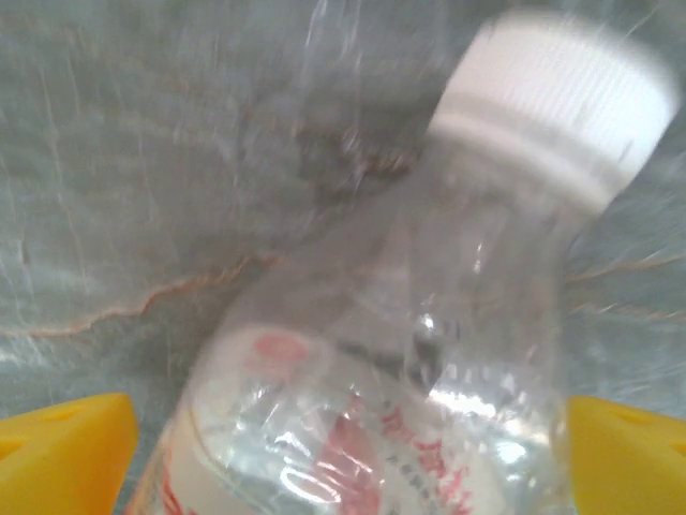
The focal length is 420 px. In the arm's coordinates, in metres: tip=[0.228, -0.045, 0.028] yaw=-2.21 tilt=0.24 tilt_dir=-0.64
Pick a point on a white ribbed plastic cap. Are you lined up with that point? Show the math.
White ribbed plastic cap: at (551, 91)
Going straight down, the gripper lands at: (343, 414)
Offset right in the image ≈ 0.046 m
Offset up in the image ≈ 0.069 m
Image right, in the arm's axes = (cos(yaw), sin(yaw)) = (cos(-2.21), sin(-2.21)) = (-0.597, -0.803)
Image up, in the arm's axes = (-sin(yaw), cos(yaw)) = (0.803, -0.597)
Move = offset right · image right + offset up · image up = 0.046 · (-0.597, -0.803) + 0.069 · (0.803, -0.597) = (0.028, -0.078) m
New position = tip + move = (0.228, -0.045) + (0.028, -0.078) = (0.256, -0.123) m
Distance to move = √(0.028² + (-0.078)²) = 0.083 m
Lined up (within 0.02 m)? 0.083 ≥ 0.02, so no
